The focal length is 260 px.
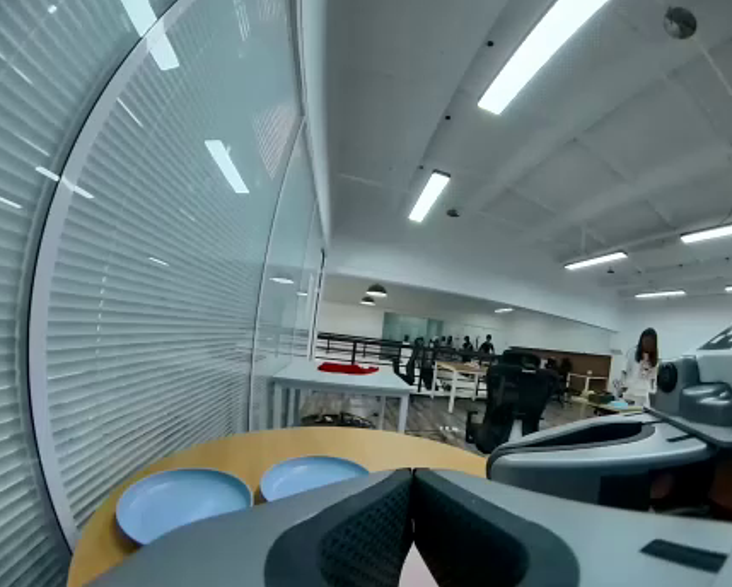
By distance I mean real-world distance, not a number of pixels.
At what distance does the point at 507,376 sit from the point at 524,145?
340.8cm

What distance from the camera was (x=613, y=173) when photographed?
9.220 feet

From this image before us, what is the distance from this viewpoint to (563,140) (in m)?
2.736

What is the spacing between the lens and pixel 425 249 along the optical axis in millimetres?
5402

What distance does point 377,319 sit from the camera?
659.0 cm

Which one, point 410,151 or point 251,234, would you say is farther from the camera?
point 410,151

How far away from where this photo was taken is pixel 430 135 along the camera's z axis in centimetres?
338.2

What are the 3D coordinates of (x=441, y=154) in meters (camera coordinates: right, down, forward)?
(1.110, -2.252, 3.864)

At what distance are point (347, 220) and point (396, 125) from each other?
224.3cm

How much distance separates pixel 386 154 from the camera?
4008mm

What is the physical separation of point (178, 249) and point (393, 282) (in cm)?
479.8

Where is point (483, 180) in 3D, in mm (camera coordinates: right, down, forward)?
(1962, -2056, 4142)

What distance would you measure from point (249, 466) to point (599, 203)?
574.4 cm

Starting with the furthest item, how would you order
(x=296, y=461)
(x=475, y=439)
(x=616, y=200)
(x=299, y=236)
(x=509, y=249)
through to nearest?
1. (x=509, y=249)
2. (x=616, y=200)
3. (x=299, y=236)
4. (x=475, y=439)
5. (x=296, y=461)

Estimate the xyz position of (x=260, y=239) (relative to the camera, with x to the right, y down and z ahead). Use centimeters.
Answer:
(-54.9, -28.7, 134.6)

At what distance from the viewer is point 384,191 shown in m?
4.944

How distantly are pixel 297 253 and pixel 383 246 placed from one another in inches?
125.11

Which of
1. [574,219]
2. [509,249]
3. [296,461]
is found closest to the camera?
[296,461]

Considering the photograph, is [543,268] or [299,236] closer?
[299,236]

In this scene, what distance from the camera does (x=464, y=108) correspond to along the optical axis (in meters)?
2.902

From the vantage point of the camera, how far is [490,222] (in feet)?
17.827

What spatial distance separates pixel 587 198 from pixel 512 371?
421.0 cm
